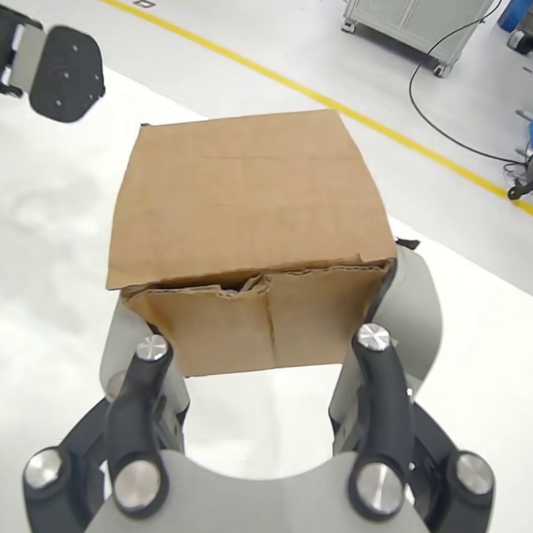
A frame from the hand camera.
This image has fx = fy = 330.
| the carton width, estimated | 8 cm |
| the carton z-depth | 10 cm |
